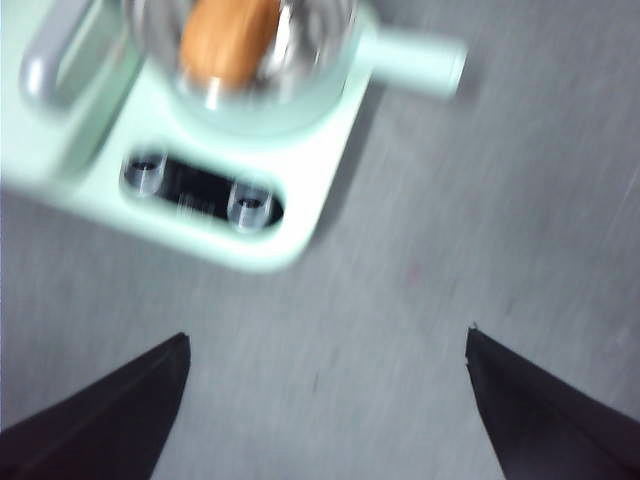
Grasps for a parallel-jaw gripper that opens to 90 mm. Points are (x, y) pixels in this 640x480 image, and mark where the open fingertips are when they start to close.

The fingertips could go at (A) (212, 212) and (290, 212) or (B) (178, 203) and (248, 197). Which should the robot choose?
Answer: A

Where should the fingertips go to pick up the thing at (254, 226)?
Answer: [[217, 203], [286, 205]]

